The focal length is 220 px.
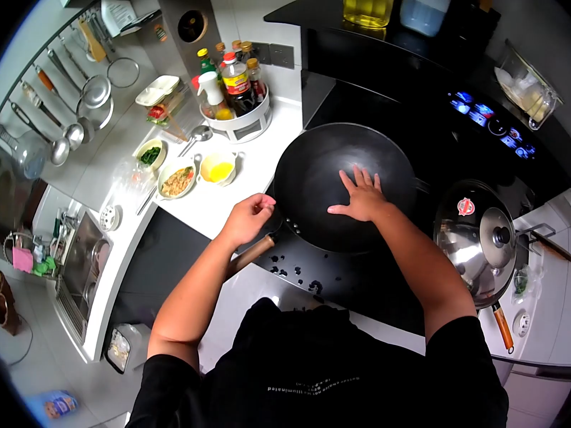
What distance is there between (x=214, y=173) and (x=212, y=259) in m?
0.459

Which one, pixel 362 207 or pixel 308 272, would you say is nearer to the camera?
pixel 362 207

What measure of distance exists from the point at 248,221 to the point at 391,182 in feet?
1.332

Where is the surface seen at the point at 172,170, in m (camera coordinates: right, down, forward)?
(-0.429, -0.160, 0.737)

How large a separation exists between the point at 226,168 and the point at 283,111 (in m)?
0.325

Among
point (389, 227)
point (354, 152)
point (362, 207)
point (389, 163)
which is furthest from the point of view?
point (354, 152)

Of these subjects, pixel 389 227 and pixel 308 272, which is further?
pixel 308 272

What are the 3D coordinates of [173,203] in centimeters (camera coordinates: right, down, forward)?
(-41.8, -3.7, 74.2)

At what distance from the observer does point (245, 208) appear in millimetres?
407

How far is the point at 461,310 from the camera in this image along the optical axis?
218mm

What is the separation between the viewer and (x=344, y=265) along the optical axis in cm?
61.9

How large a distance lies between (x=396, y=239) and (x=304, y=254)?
0.320 meters

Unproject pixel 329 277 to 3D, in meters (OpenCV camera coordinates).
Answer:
(0.128, 0.189, 0.619)

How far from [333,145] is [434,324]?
0.530 m

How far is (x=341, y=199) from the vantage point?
62.6cm

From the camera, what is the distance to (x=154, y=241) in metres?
1.305

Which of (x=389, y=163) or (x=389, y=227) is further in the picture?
(x=389, y=163)

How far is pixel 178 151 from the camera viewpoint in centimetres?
81.1

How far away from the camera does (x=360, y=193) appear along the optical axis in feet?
1.502

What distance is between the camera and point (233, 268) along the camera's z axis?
1.454ft

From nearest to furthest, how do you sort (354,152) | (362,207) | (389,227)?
(389,227) → (362,207) → (354,152)

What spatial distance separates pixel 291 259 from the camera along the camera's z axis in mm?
638

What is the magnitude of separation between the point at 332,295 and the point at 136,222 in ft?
2.500
